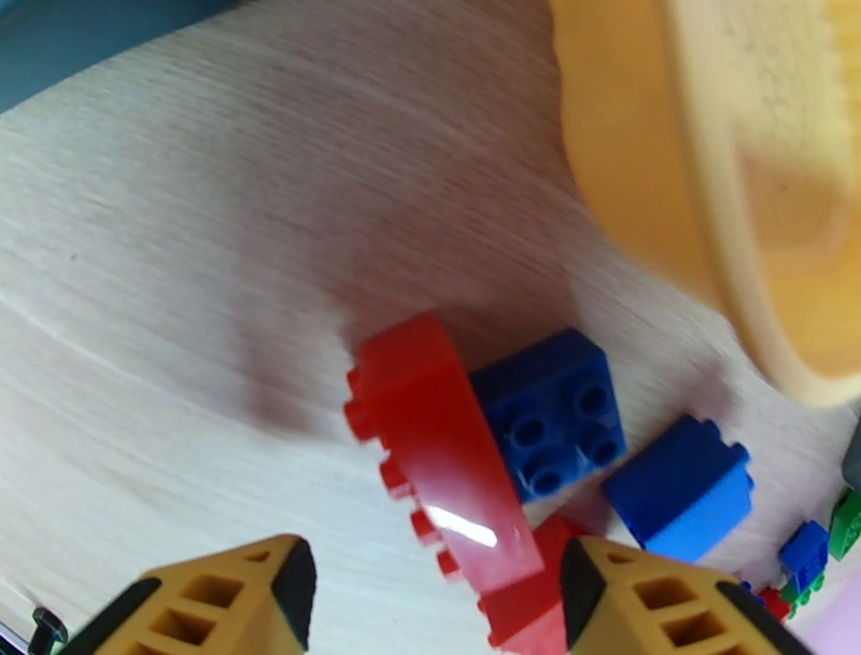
(1) If you stood where the camera is, facing the same way, which way, left or right, would you turn your head to look straight at the yellow tray at (713,112)?
Solution: Right
(2) The yellow tray at (713,112) would end up on which side, left or right, if the picture were turned through 180°?
Solution: Left
